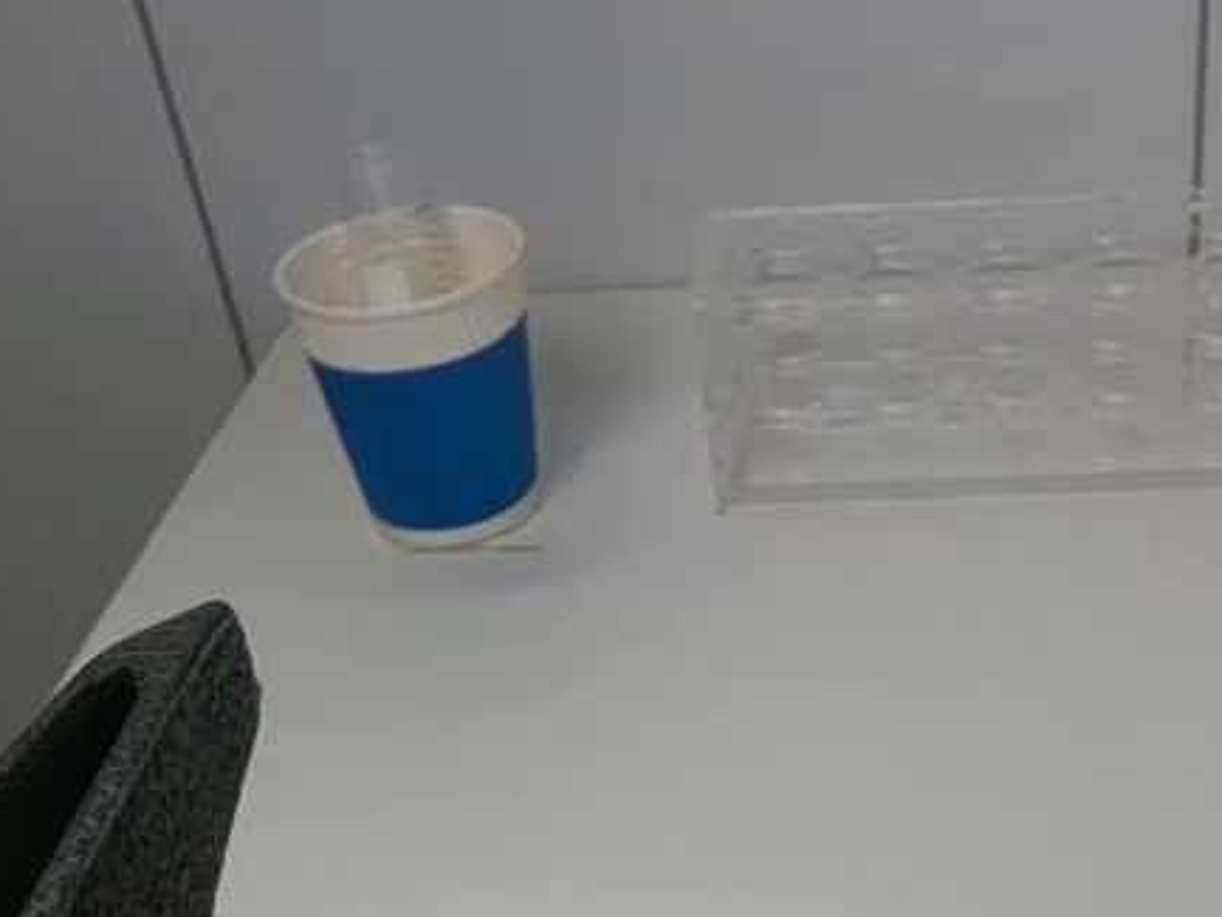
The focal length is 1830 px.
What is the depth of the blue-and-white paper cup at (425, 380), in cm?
56.9
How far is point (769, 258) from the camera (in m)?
0.70
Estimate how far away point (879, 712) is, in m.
0.52
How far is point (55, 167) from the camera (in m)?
0.75
